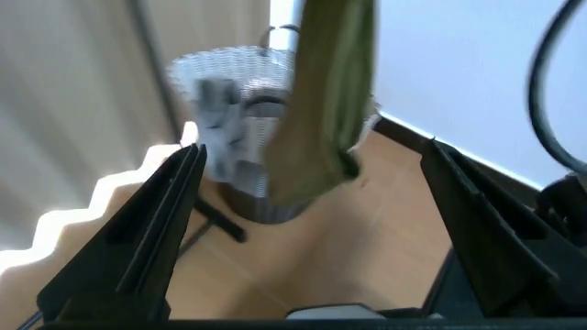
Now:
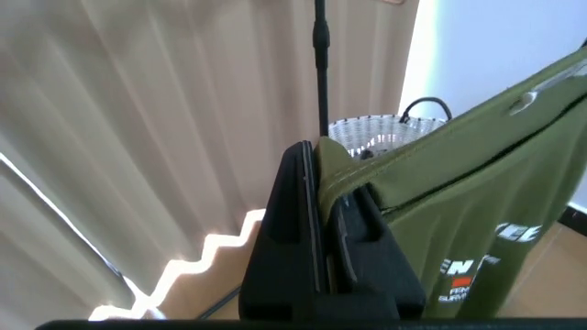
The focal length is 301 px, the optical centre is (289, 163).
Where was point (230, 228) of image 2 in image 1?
[79, 201]
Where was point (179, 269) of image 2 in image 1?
[8, 260]
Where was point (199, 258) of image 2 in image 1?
[30, 245]
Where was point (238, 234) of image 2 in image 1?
[86, 206]
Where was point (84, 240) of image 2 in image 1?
out of view
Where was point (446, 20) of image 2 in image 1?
out of view
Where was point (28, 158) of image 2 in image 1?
out of view
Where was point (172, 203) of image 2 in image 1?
out of view
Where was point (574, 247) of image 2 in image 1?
[423, 169]
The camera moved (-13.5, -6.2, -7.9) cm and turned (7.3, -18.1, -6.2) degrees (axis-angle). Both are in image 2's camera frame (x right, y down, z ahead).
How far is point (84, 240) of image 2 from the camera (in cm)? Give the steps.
Same point in image 1: out of view, so can't triangulate
Depth by eye ≈ 80.4 cm
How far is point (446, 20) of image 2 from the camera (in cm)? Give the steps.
Same point in image 1: out of view, so can't triangulate
Depth by eye ≈ 113.4 cm
